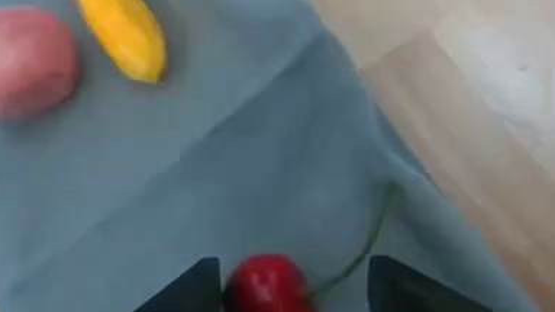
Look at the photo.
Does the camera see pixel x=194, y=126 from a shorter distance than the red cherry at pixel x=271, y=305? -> No
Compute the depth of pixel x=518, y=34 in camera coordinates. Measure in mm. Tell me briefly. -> From where the picture was taken, pixel x=518, y=34 is about 122 mm away.
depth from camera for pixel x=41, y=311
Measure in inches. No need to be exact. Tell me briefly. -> From the viewpoint of this photo, pixel x=41, y=311 is 5 in away.
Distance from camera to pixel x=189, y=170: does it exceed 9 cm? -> Yes
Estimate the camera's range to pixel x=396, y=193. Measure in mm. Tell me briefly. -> In camera coordinates, pixel x=396, y=193 has a depth of 112 mm.
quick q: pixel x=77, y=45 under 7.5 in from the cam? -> Yes
